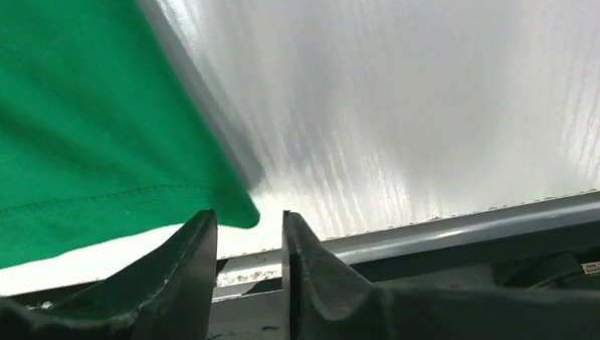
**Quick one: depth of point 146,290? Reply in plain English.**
The image puts point 146,290 at a depth of 7.7 cm.

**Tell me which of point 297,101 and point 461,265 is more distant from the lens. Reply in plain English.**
Comparing point 297,101 with point 461,265, the object at greater depth is point 461,265.

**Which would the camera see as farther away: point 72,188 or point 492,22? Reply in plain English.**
Given point 72,188 and point 492,22, the farther one from the lens is point 72,188.

